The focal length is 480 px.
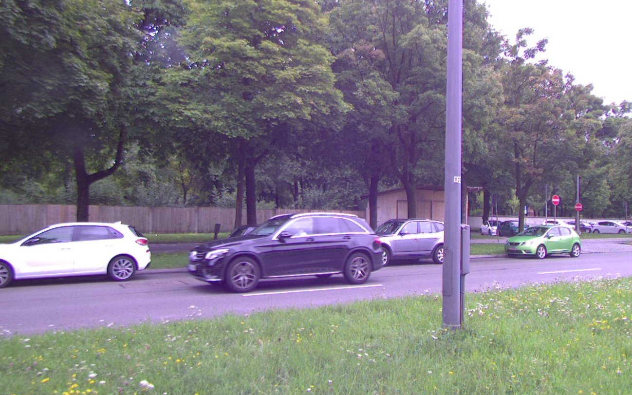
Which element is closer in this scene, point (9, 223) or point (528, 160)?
point (528, 160)

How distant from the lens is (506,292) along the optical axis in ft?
24.0

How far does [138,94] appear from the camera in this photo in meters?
18.3

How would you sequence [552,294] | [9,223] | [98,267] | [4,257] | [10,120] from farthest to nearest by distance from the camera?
[9,223]
[10,120]
[98,267]
[4,257]
[552,294]

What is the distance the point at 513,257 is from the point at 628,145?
24.2 metres

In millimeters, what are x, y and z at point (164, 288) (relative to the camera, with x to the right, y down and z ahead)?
(-3125, 1818, 10023)

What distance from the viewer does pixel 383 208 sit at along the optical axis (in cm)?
3973

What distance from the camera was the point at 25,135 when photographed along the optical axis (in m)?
17.2

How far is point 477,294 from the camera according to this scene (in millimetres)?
7318

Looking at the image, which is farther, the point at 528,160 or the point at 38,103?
the point at 528,160

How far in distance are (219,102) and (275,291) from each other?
300 inches

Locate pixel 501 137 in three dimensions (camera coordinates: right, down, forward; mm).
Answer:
(10644, -3302, 27135)

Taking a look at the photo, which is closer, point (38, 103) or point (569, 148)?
point (38, 103)

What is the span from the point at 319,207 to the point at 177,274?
90.0ft

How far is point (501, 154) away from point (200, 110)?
58.4 ft

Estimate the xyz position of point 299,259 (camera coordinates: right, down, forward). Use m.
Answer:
(-0.35, 1.30, 10.49)

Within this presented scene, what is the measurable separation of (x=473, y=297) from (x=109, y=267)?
915cm

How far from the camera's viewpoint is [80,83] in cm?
1205

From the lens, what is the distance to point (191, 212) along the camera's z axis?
3470cm

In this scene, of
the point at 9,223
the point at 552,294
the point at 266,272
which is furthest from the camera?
the point at 9,223

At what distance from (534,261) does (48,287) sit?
14674mm

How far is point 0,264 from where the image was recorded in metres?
11.1

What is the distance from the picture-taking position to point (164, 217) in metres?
33.8
